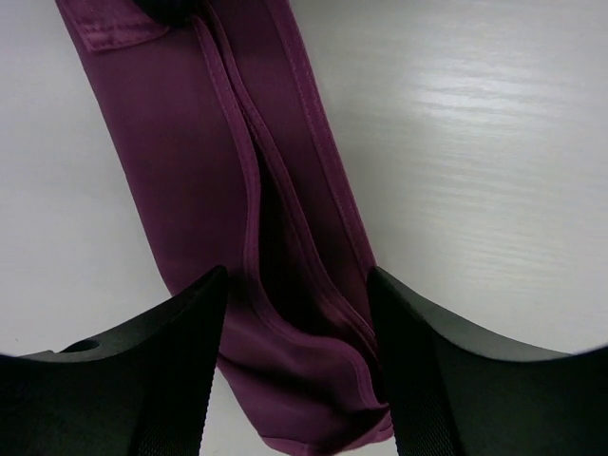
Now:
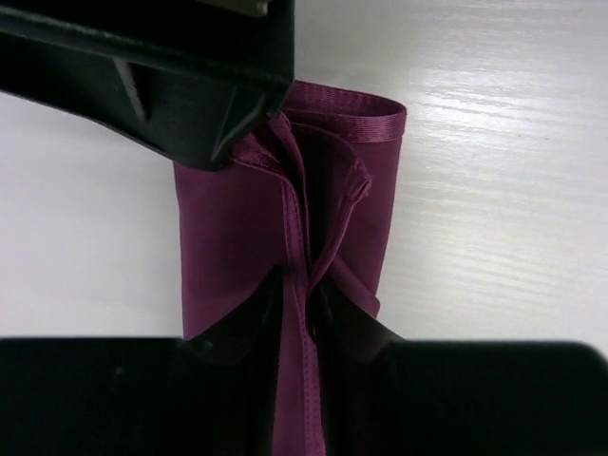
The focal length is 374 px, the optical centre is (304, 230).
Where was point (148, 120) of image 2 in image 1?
moved
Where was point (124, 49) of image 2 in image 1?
moved
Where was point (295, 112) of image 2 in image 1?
moved
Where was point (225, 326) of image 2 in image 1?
on the gripper
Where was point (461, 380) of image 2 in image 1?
on the gripper
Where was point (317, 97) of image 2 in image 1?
out of view
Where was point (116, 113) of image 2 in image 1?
moved
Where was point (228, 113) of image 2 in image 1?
moved
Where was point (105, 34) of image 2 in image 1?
moved
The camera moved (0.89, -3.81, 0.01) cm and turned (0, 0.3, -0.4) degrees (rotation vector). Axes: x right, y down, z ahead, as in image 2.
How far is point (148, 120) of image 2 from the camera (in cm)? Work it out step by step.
Match in image 1: it moved, so can't triangulate
Depth ~ 8.8 cm
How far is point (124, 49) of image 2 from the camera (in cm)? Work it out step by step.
Match in image 1: it moved, so can't triangulate
Depth ~ 4.5 cm
